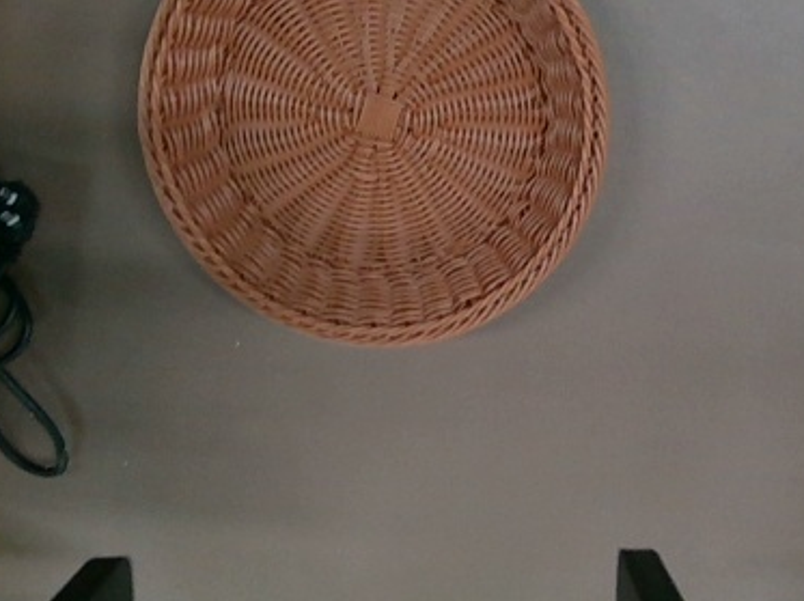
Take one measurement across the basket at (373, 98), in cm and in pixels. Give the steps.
Physical size ≈ 28.8 cm
Edge pixels: (141, 109), (606, 109)
Size in pixels = 606 − 141 = 465 px
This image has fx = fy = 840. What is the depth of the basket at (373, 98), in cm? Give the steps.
Distance from the camera = focal length × physical size ÷ size in pixels = 840 × 28.8 ÷ 465 = 52.0 cm
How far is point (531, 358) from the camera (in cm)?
62.4
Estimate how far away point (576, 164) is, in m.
0.54
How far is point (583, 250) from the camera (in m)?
0.60
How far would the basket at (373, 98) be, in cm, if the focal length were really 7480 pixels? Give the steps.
Distance from the camera = focal length × physical size ÷ size in pixels = 7480 × 28.8 ÷ 465 = 463.3 cm
